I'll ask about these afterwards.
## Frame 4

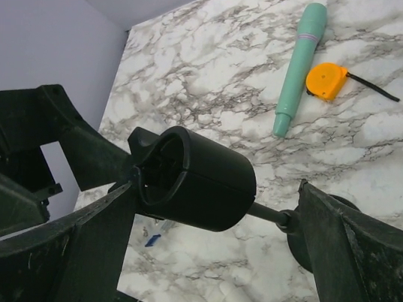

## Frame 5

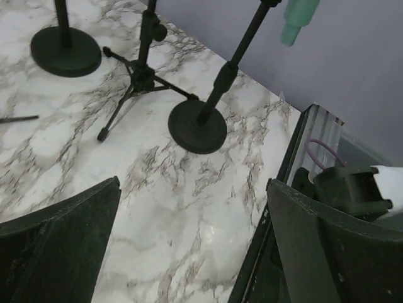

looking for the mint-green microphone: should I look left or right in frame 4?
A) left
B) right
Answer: B
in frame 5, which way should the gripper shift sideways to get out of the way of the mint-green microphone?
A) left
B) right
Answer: A
